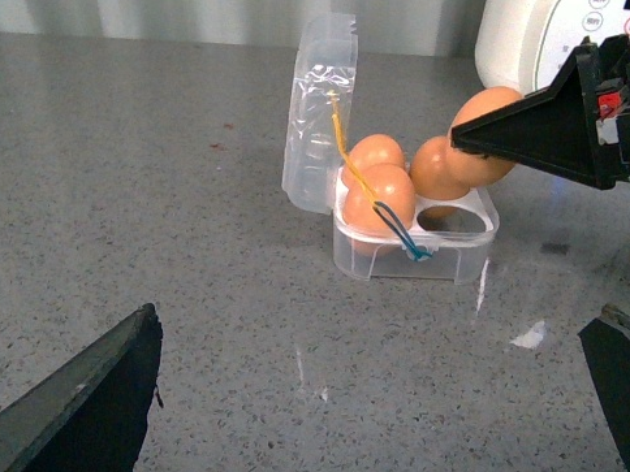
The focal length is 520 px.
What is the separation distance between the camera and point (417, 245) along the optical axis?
0.974ft

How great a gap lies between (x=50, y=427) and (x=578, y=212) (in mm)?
403

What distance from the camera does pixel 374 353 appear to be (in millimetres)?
268

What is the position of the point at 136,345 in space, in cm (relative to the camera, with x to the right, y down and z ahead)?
(-3.0, 1.8, 8.8)

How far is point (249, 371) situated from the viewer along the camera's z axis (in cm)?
25.7

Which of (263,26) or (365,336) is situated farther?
(263,26)

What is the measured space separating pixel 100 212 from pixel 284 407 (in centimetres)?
21.0

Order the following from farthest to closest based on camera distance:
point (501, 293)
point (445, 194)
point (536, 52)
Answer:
point (536, 52)
point (445, 194)
point (501, 293)

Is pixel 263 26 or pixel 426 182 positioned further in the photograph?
pixel 263 26

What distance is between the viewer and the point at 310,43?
0.876 ft

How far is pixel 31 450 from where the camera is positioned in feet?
0.214

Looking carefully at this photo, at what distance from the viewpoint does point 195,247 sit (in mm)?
338

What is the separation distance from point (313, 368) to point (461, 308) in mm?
96

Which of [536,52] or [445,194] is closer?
[445,194]

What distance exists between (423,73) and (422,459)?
21.69 inches

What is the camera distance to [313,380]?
0.253m

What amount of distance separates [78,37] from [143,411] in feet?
2.606

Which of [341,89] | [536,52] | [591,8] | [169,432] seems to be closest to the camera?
[169,432]

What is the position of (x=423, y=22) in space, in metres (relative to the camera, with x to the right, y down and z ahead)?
(0.152, -0.299, 0.710)

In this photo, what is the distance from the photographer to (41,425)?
0.069m

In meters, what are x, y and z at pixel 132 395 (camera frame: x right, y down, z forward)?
(-0.031, 0.027, 0.088)

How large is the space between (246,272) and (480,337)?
0.140m

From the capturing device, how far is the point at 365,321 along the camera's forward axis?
0.287 m
